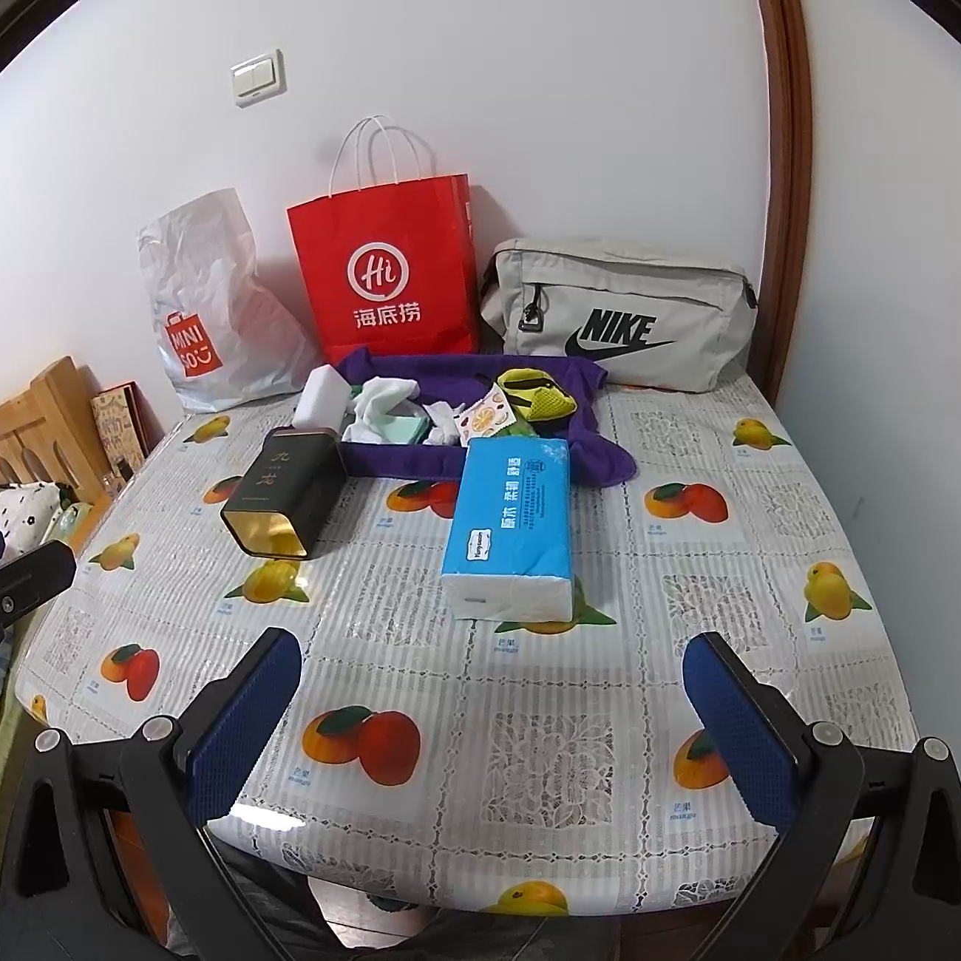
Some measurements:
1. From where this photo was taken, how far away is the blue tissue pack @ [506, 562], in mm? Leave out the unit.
300
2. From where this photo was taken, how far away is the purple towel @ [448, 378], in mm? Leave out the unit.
595
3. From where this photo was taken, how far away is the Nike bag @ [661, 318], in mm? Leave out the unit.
510
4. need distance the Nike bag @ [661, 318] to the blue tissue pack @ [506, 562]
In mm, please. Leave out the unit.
397
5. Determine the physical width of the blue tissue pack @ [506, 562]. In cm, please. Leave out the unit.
8.3
